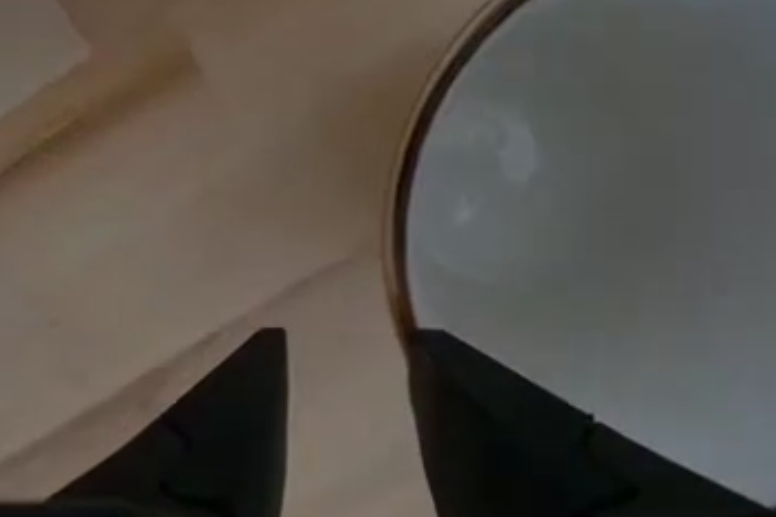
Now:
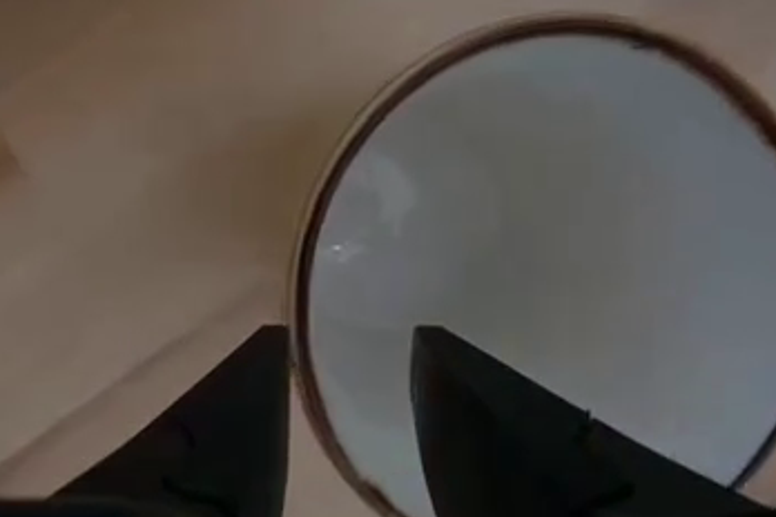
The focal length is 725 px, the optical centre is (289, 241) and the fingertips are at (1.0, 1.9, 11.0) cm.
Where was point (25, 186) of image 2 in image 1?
[201, 96]
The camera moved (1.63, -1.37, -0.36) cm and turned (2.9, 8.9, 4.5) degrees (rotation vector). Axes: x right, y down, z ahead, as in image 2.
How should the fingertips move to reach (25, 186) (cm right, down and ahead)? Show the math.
Same point in image 1: (201, 96)
Lens distortion: small
Without the rotation = (201, 96) rotated by (-2.9, -8.9, -4.5) degrees = (75, 142)
Shift in x = 75 - 25 = 50 px
Pixels from centre = 75 - 289 = -214 px
Depth = (focal length * move right - pixels from centre * move ahead) / shift = (725 * 1.63 - (-214) * (-0.36)) / 50 = (1181.75 - 77.04) / 50 = 1104.71 / 50 = 22.1 cm
Right of the camera = (x - centre x) * depth / focal length = (25 - 289) * 22.1 / 725 = -8.0 cm
Down from the camera = (y - centre y) * depth / focal length = (186 - 241) * 22.1 / 725 = -1.7 cm
From the fingertips = (right, down, depth) - fingertips = (-8.0, -1.7, 22.1) - (1.0, 1.9, 11.0) = (-9.0, -3.6, 11.1) cm
Between the fingers? no
